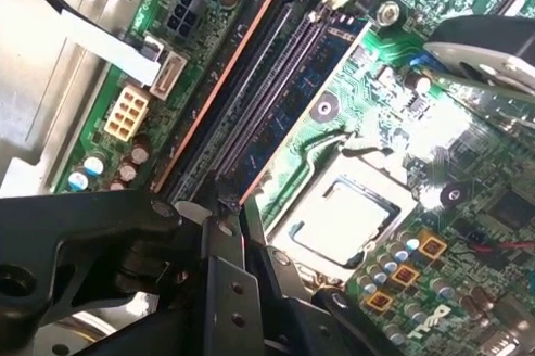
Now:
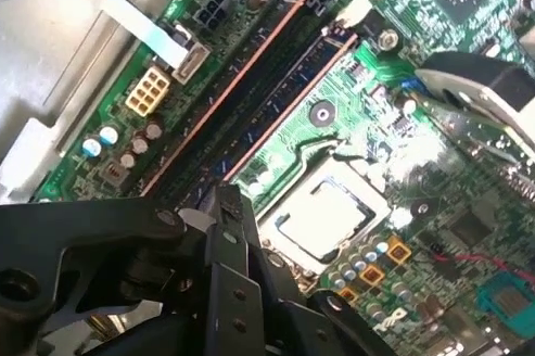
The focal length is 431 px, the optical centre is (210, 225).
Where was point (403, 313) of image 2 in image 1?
[446, 310]
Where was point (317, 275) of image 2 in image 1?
[343, 282]
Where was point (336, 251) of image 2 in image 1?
[361, 254]
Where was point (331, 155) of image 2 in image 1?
[341, 152]
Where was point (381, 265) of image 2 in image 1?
[414, 263]
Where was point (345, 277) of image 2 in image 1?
[375, 280]
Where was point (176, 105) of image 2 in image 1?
[161, 123]
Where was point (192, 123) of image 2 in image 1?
[179, 140]
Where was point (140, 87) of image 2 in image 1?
[117, 110]
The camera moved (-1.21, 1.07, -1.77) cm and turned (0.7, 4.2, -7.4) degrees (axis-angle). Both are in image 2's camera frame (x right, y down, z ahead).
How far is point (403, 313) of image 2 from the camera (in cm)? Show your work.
In image 1: (446, 310)
Lens distortion: small
Corrected for the turn = (446, 310) rotated by (-0.7, -4.2, 7.4) degrees = (395, 339)
Parallax in y = 339 - 313 = 26 px
Pixels from centre = 339 - 225 = 114 px
Depth = (focal length * move down - pixels from centre * move ahead) / parallax = (431 * 1.07 - 114 * (-1.77)) / 26 = (461.17 - (-201.78)) / 26 = 662.95 / 26 = 25.5 cm
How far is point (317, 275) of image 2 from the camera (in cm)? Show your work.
In image 1: (343, 282)
Lens distortion: small
Corrected for the turn = (343, 282) rotated by (-0.7, -4.2, 7.4) degrees = (301, 301)
Parallax in y = 301 - 275 = 26 px
Pixels from centre = 301 - 225 = 76 px
Depth = (focal length * move down - pixels from centre * move ahead) / parallax = (431 * 1.07 - 76 * (-1.77)) / 26 = (461.17 - (-134.52)) / 26 = 595.69 / 26 = 22.9 cm
